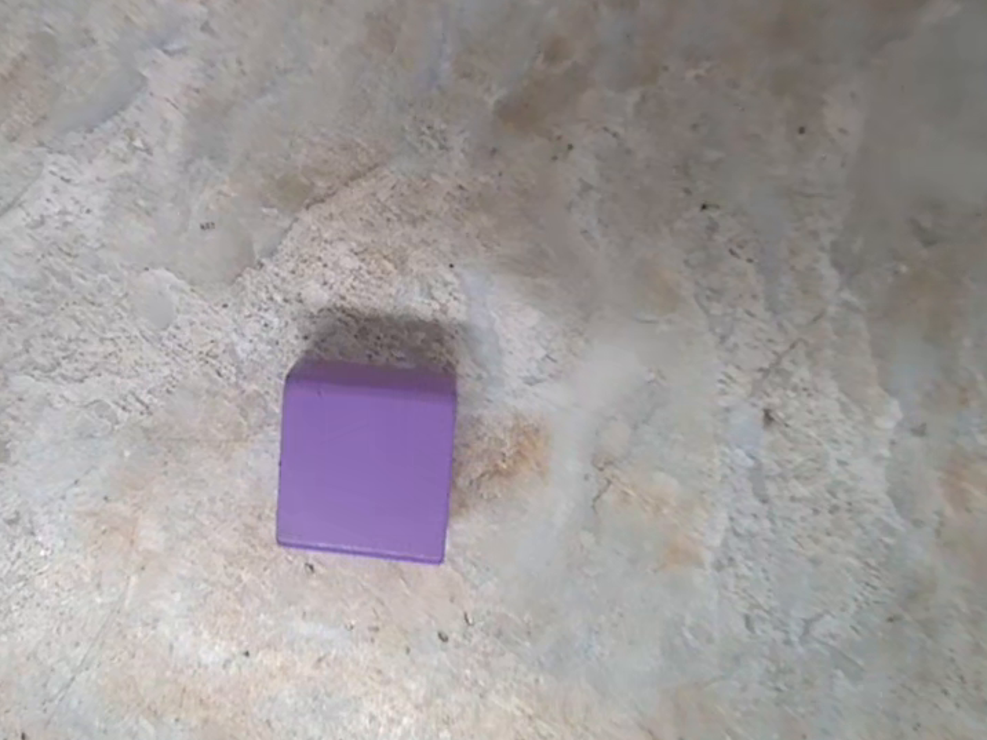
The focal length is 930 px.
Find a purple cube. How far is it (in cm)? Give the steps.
Location: (363, 467)
Edges: (357, 553), (374, 367)
Apparent size = sqrt((374 - 357)^2 + (553 - 367)^2) = 187 px
Real size: about 3.0 cm
Distance = focal length * real size / apparent size = 930 * 3.0 / 187 = 14.9 cm
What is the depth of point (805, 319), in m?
0.164
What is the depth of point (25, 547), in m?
0.185
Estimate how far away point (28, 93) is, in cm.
17.3
